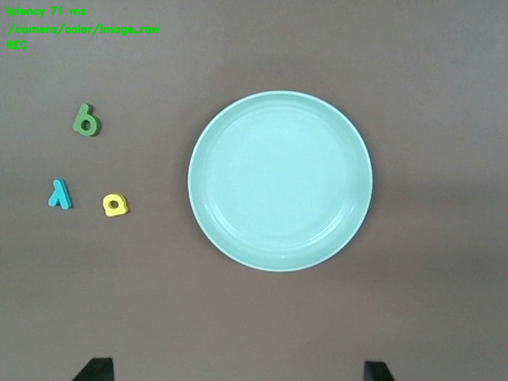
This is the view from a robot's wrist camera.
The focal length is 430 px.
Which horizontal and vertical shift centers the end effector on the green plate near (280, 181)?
right 2.5 centimeters, up 6.1 centimeters
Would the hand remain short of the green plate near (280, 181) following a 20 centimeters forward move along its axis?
yes
